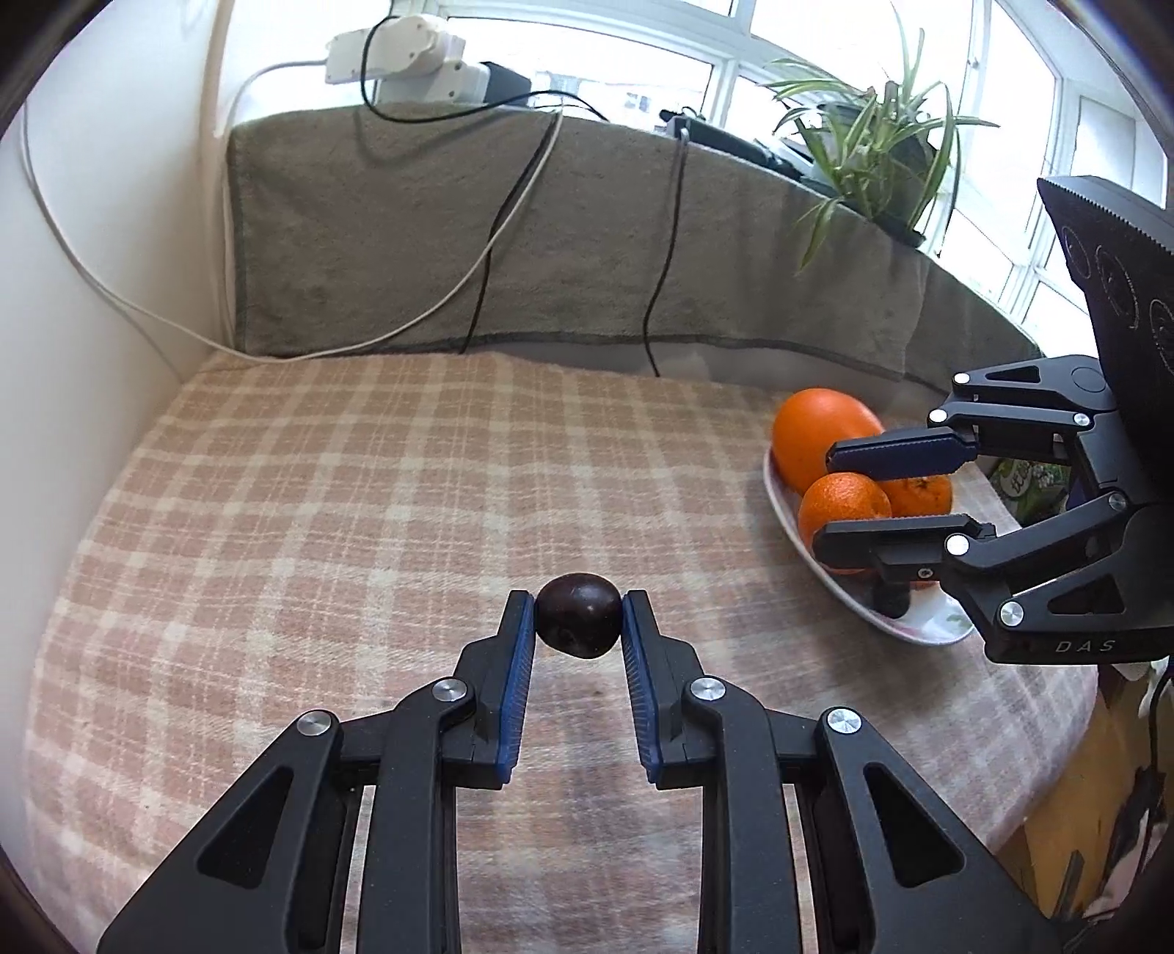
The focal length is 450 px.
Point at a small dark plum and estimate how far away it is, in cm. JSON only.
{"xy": [577, 615], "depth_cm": 11.3}
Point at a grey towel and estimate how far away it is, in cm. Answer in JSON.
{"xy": [513, 243], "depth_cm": 29.5}
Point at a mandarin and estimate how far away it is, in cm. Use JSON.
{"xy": [843, 505], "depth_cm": 13.2}
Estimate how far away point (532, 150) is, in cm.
24.6
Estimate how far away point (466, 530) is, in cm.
21.1
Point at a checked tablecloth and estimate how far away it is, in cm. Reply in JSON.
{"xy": [366, 514], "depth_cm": 20.4}
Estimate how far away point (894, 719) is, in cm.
16.1
